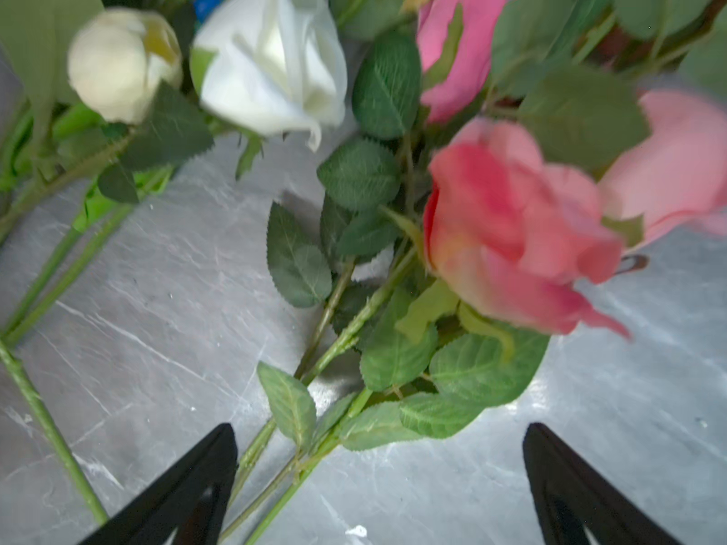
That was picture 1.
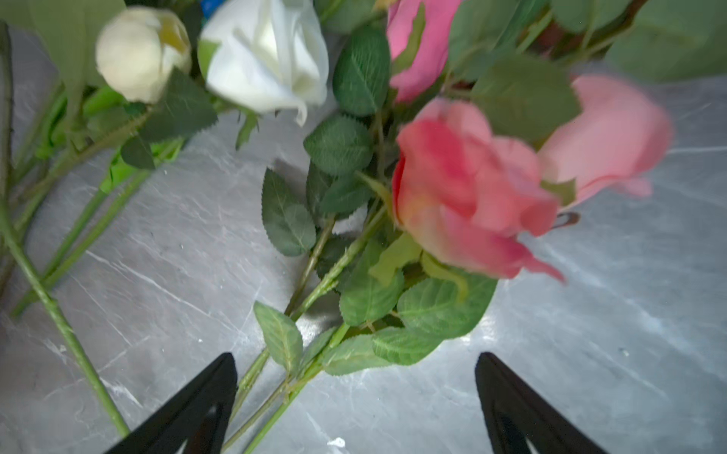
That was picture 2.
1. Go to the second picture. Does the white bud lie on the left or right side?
left
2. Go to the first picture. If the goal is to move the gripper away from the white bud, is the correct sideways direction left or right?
right
